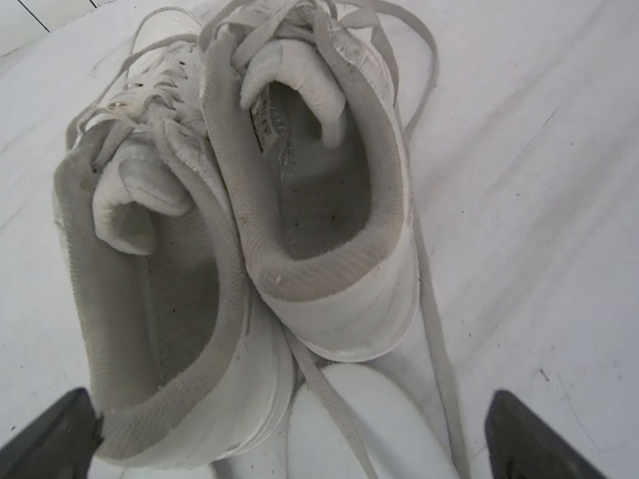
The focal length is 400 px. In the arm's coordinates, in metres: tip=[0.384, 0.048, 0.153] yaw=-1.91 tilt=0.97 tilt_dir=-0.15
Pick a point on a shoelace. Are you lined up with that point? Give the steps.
Shoelace: pixel (308, 6)
Going straight down, the gripper lands at: (358, 411)
Offset right in the image ≈ 0.002 m
Offset up in the image ≈ 0.147 m
Image right, in the arm's axes = (cos(yaw), sin(yaw)) = (cos(-1.91), sin(-1.91)) = (-0.333, -0.943)
Image up, in the arm's axes = (-sin(yaw), cos(yaw)) = (0.943, -0.333)
Move = offset right × image right + offset up × image up = 0.002 × (-0.333, -0.943) + 0.147 × (0.943, -0.333) = (0.138, -0.051) m
Target = tip + move = (0.384, 0.048) + (0.138, -0.051) = (0.522, -0.003) m
Distance to move = √(0.138² + (-0.051)²) = 0.147 m
Lined up (within 0.02 m)? 0.147 ≥ 0.02, so no
